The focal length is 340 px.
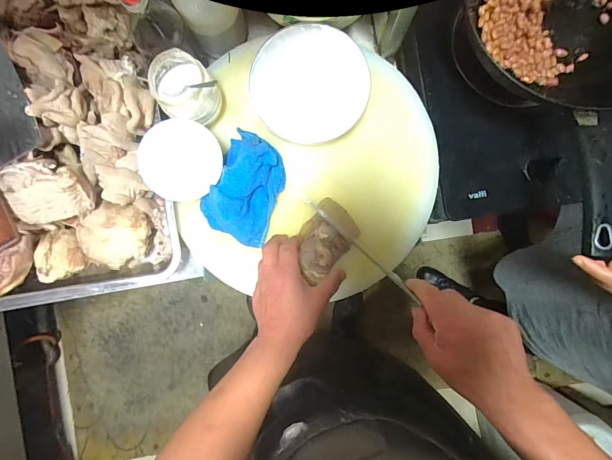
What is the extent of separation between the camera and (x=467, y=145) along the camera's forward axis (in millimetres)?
602

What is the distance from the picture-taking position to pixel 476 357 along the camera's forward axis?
33.0 centimetres

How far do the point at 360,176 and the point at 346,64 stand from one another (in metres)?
0.167

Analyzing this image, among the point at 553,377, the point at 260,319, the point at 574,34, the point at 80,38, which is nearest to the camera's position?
the point at 260,319

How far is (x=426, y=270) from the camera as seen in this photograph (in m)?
1.309

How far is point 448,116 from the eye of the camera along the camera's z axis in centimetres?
59.9

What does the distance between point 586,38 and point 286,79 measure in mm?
487

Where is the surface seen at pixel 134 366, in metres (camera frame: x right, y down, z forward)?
(-0.666, 0.530, 1.333)

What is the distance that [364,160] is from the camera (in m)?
0.526

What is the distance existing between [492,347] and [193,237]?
0.435 m

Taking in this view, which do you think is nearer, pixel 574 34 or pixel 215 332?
pixel 574 34

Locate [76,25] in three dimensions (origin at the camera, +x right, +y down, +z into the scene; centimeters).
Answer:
(-33.6, -30.0, 50.4)

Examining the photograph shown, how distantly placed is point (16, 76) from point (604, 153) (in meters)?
0.790

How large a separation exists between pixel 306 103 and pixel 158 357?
1205 millimetres

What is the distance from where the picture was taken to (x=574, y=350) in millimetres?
620

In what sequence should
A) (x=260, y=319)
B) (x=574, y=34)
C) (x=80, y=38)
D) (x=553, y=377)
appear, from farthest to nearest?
(x=553, y=377)
(x=574, y=34)
(x=80, y=38)
(x=260, y=319)

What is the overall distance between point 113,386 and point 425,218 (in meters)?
1.379

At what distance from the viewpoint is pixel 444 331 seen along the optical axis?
344mm

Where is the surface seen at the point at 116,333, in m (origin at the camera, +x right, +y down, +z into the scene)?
(-0.729, 0.398, 1.324)

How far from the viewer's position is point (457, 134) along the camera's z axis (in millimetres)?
601

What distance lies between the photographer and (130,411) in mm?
1317

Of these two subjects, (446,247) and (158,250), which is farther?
(446,247)

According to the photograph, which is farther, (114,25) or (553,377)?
(553,377)
